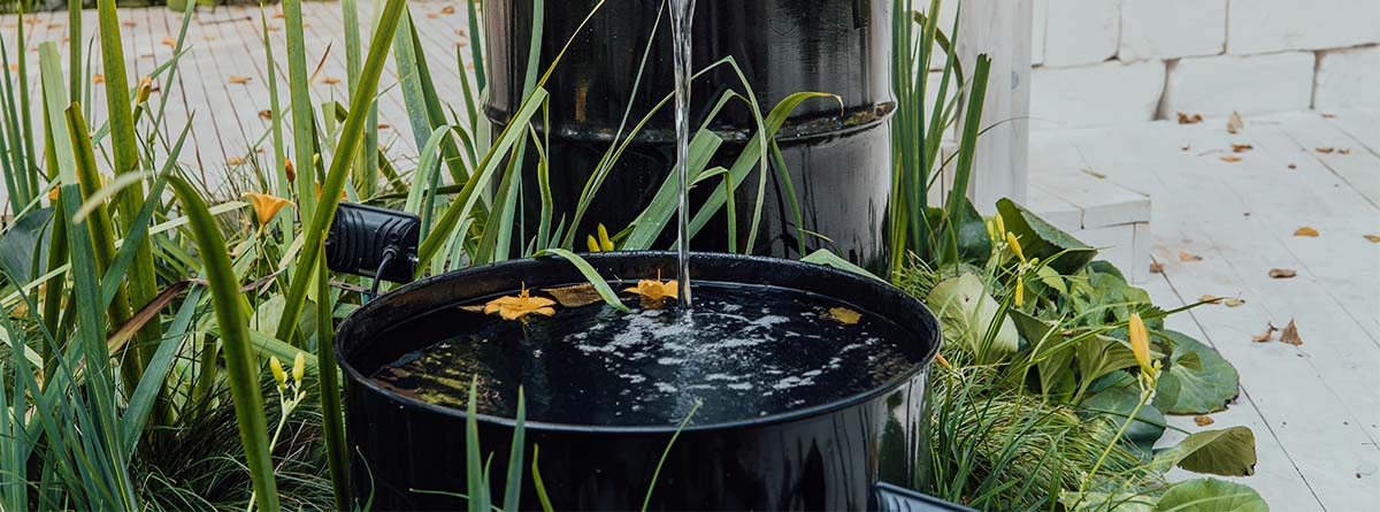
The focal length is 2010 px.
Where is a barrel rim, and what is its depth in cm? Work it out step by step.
Location: (649, 429)
Edge pixels: (338, 354), (943, 343)
Apparent span = √((943 - 338)² + (354 - 343)²) = 605 px
Physical span ≈ 55.7 cm
Distance = focal length × physical span / apparent span = 2010 × 55.7 / 605 = 185.1 cm
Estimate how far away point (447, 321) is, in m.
2.087
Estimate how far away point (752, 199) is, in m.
2.569
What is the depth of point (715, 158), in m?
2.550
